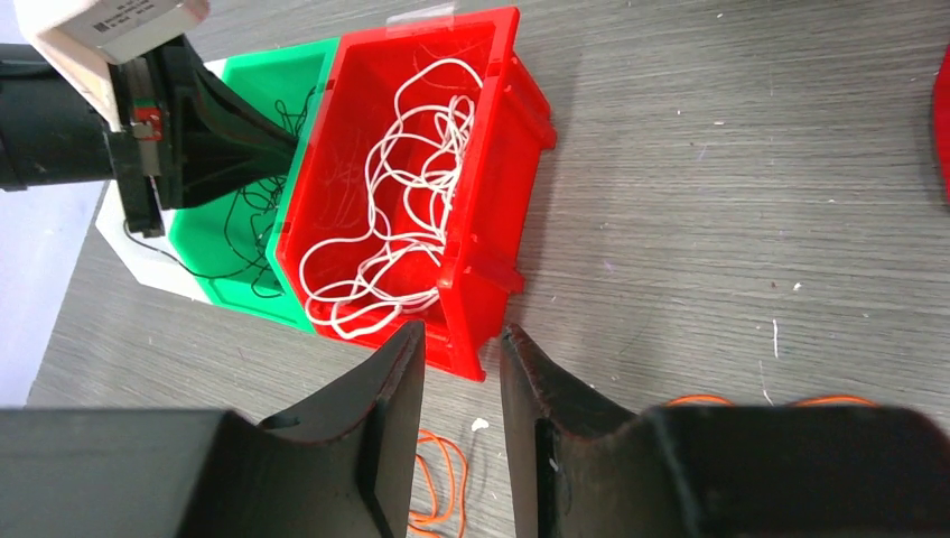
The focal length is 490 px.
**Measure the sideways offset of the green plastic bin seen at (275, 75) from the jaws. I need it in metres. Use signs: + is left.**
0.133

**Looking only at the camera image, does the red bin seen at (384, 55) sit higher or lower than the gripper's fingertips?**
higher

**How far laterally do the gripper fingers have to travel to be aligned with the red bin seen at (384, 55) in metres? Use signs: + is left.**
0.045

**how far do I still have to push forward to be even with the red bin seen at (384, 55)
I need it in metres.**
0.196

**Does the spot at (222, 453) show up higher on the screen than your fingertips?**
no

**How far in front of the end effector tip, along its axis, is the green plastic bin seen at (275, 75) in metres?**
0.244

